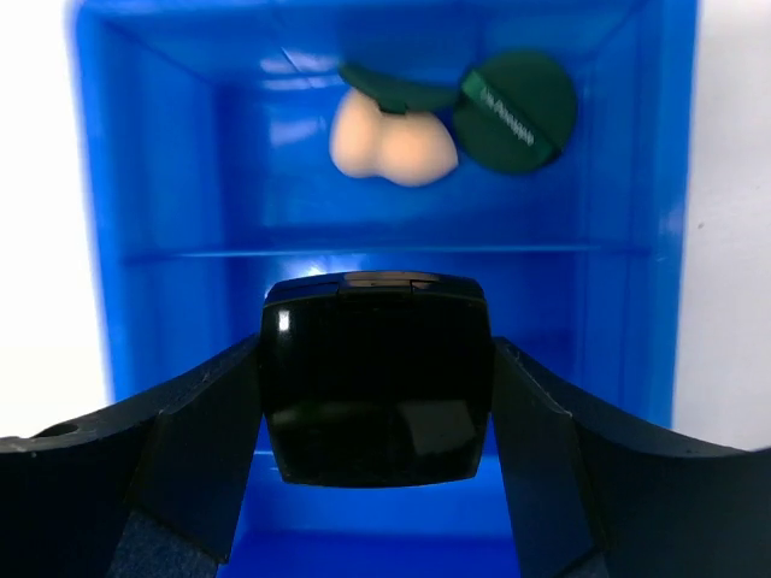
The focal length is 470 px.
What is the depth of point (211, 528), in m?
0.103
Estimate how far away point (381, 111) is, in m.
0.190
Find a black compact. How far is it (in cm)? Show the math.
Pixel: (376, 360)
Opposite edges: (260, 379), (492, 379)
Apparent size = 492 − 260 = 232 px
True size ≈ 6.5 cm
Distance from the camera = focal length × true size ÷ apparent size = 470 × 6.5 ÷ 232 = 13.2 cm
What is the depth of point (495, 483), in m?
0.248
